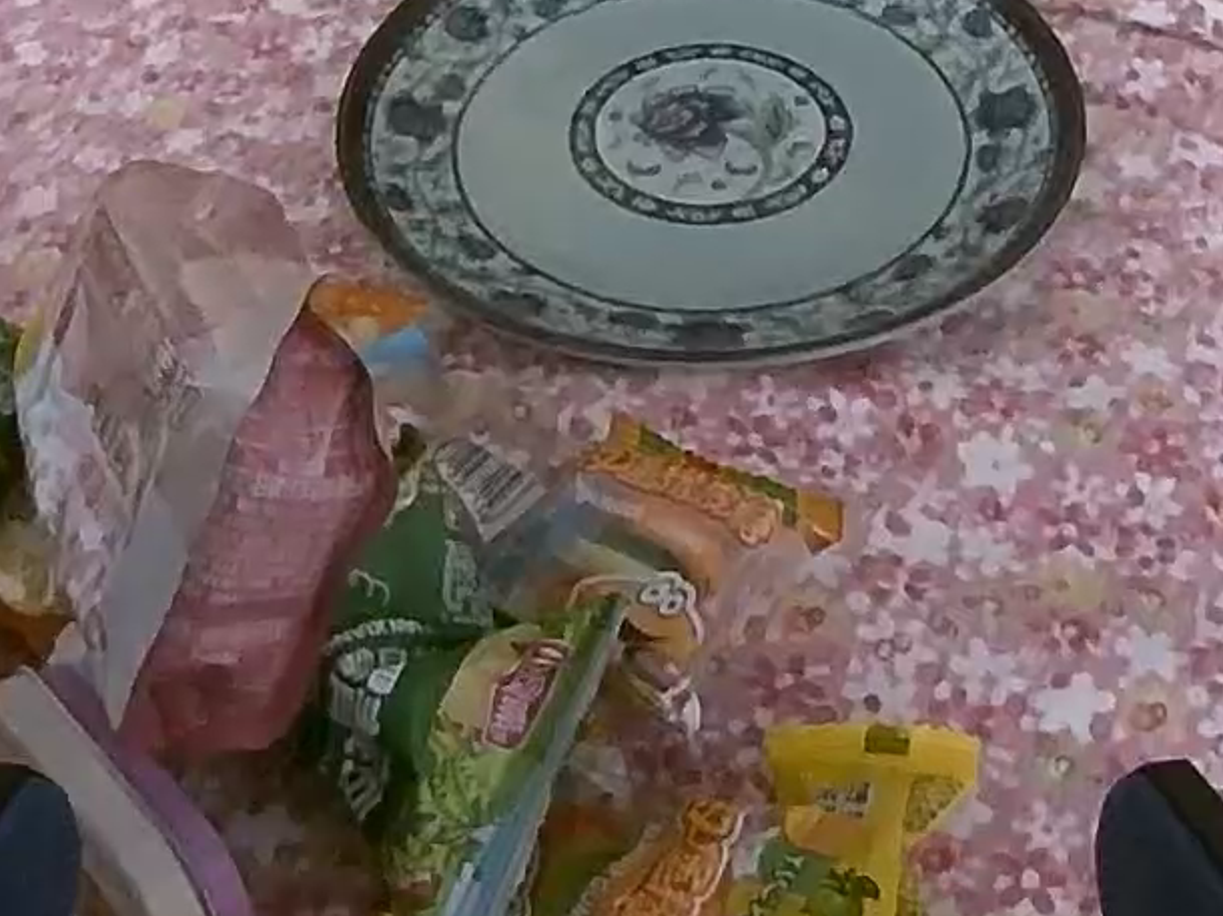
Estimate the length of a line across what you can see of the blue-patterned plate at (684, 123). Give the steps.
True size ≈ 17.6 cm
Edge pixels: (337, 130), (1083, 130)
Size in the image = 1083 − 337 = 746 px
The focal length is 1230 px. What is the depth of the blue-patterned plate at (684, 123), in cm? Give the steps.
Depth = focal length × true size ÷ size in the image = 1230 × 17.6 ÷ 746 = 29.0 cm
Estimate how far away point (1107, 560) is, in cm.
20.8
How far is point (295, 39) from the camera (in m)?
0.34
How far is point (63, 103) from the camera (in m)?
0.34
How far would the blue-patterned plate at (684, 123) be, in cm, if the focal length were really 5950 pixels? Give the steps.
Depth = focal length × true size ÷ size in the image = 5950 × 17.6 ÷ 746 = 140.4 cm
